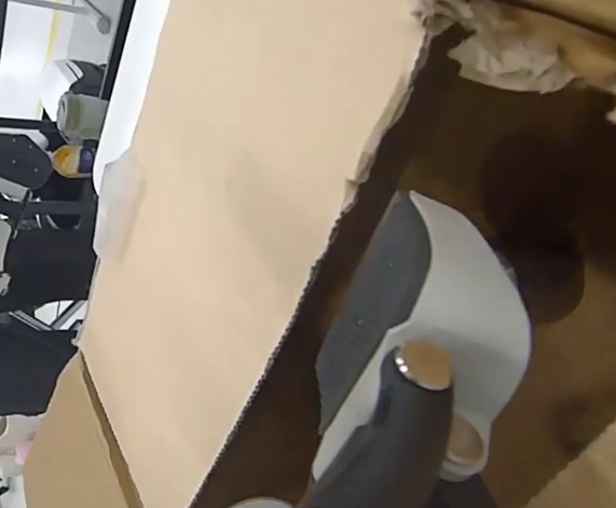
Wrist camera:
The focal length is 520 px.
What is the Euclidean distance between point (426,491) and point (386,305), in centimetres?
2.7 cm
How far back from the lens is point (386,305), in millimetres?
93 mm
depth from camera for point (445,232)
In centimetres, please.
9.6 cm
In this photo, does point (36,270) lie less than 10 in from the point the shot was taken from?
no
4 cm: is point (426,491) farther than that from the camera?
yes
